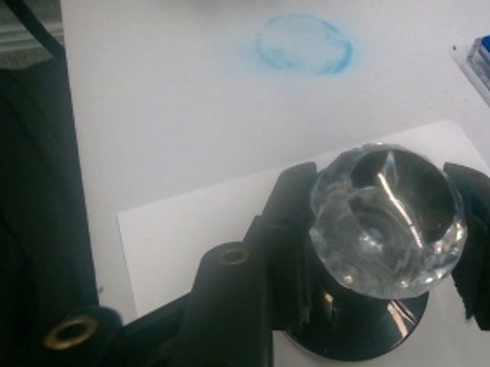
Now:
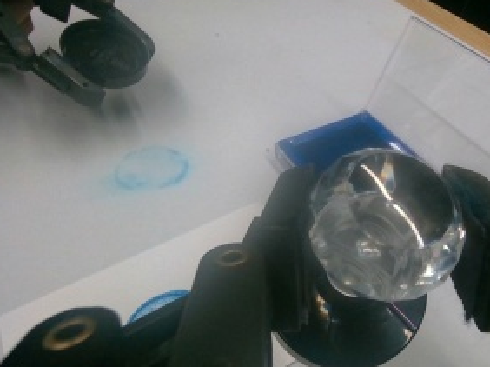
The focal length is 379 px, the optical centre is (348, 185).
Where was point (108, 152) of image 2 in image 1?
[246, 12]
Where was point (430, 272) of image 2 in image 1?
moved
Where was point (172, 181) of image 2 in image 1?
[333, 68]
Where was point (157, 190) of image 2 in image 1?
[313, 77]
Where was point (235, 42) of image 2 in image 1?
out of view
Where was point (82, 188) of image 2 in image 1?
[216, 56]
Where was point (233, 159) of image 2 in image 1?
[409, 51]
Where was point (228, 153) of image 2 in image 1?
[402, 43]
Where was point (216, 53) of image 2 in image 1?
out of view
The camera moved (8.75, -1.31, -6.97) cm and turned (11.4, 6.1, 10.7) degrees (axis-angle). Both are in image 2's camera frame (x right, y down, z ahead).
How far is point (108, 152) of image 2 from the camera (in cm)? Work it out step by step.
In image 1: (246, 12)
Lens distortion: small
Corrected for the turn = (246, 12) rotated by (-11.4, -6.1, -10.7) degrees = (186, 116)
Parallax in x = 186 − 108 = 78 px
Pixels from centre = 186 − 348 = -162 px
Depth = (focal length × move right − pixels from centre × move ahead) ÷ parallax = (379 × 8.75 − (-162) × (-6.97)) ÷ 78 = (3316.25 − 1129.14) ÷ 78 = 2187.11 ÷ 78 = 28.0 cm
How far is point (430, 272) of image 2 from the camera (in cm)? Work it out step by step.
In image 1: it moved, so can't triangulate
Estimated depth ≈ 7.9 cm
